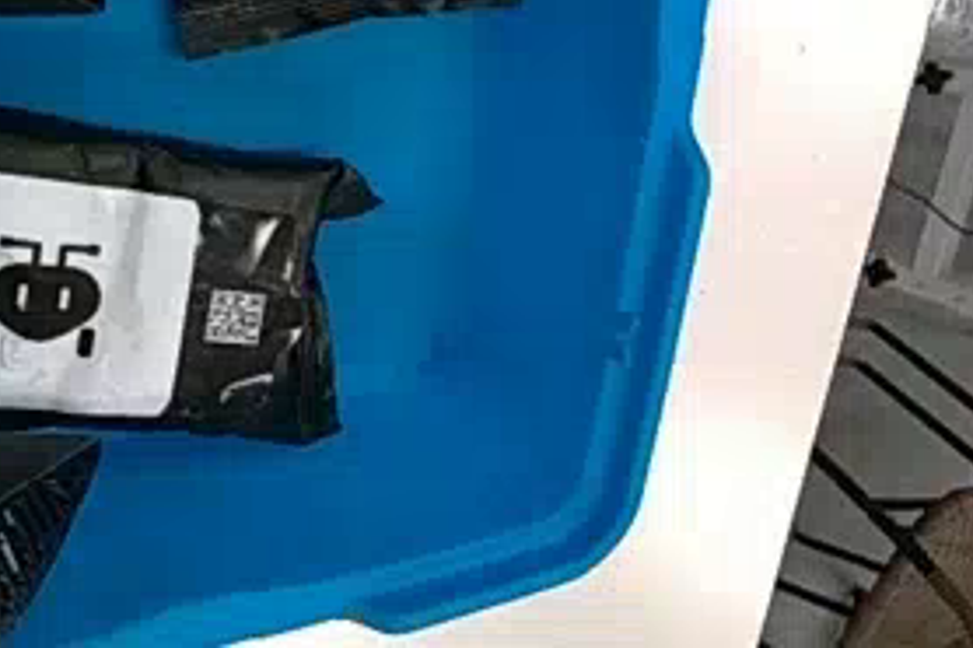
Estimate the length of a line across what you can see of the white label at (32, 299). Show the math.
True size ≈ 5.7 cm
Edges: (18, 407), (49, 178)
Size in the image = √((49 - 18)² + (407 - 178)²) = 231 px
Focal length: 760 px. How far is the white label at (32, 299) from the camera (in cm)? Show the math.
Distance from the camera = focal length · true size / size in the image = 760 · 5.7 / 231 = 18.8 cm
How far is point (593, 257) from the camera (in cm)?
19.8
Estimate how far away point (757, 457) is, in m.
0.355
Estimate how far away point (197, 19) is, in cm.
18.3
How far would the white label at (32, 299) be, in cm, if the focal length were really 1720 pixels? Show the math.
Distance from the camera = focal length · true size / size in the image = 1720 · 5.7 / 231 = 42.4 cm
